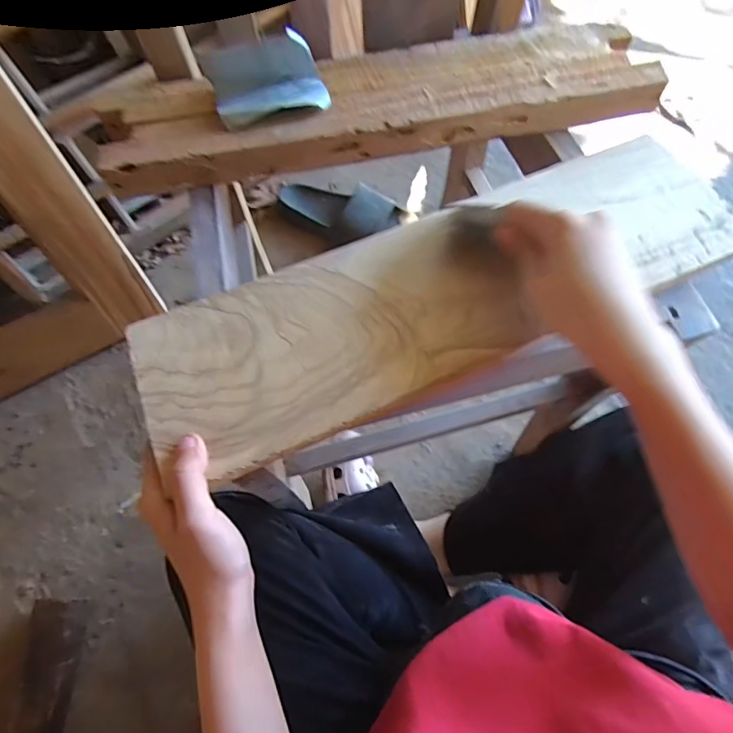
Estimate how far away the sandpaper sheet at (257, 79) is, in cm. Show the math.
Endpoints: (213, 93), (316, 66)
True size: about 8.6 cm
Size in pixels = sqrt((316 - 213)^2 + (93 - 66)^2) = 106 px
Focal length: about 490 px
Distance = focal length * true size / size in pixels = 490 * 8.6 / 106 = 39.8 cm
